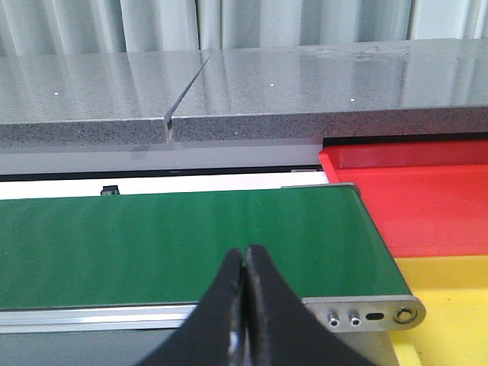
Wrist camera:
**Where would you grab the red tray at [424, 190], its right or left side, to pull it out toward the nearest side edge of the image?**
right

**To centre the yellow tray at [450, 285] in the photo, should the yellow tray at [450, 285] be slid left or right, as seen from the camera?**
left

